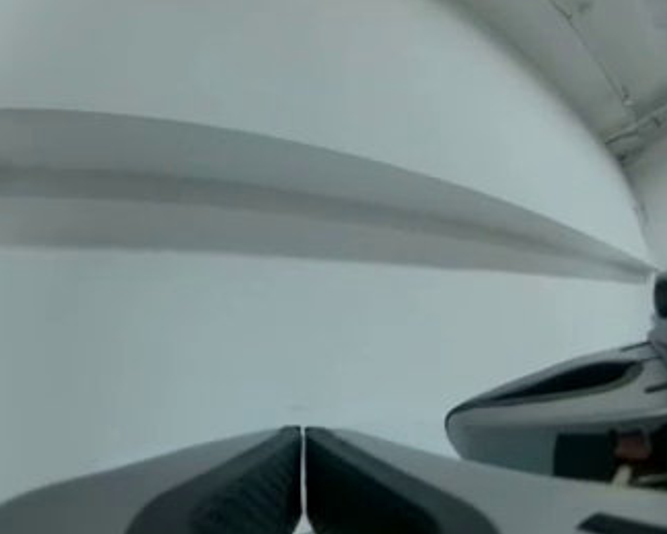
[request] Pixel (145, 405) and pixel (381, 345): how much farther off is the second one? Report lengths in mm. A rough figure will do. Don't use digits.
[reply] Two hundred forty-five millimetres
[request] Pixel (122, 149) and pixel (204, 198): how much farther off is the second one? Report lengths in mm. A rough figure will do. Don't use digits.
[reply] One hundred nineteen millimetres
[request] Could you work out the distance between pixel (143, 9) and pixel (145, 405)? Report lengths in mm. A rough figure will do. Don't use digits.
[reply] Seven hundred nine millimetres
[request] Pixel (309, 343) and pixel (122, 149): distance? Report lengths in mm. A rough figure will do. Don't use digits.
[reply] Four hundred seventy-seven millimetres
